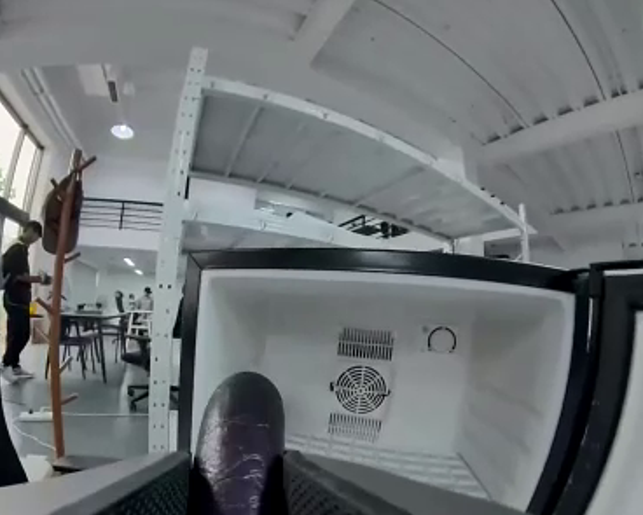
Question: What's the distance from my viewpoint to the eggplant seen at <233, 449>? Report lengths in meters.
Answer: Looks like 0.08 metres.

Question: Camera-to-surface at <252, 77> range? Report lengths in meters.
Answer: Around 1.52 metres.

Question: Looking at this photo, what's the depth of the surface at <411, 171>? Report lengths in meters.
Answer: It's about 1.21 metres away.

Question: The surface at <121, 182> is how far from the camera? Report lengths in meters.
Answer: That's 5.28 metres.

Question: For the surface at <355, 109> and the surface at <294, 425>, whose distance to the camera is larger?
Answer: The surface at <355, 109> lies farther out.

Question: Depth to the surface at <163, 156>, please. Report lengths in meters.
Answer: It's roughly 5.56 metres from the lens.

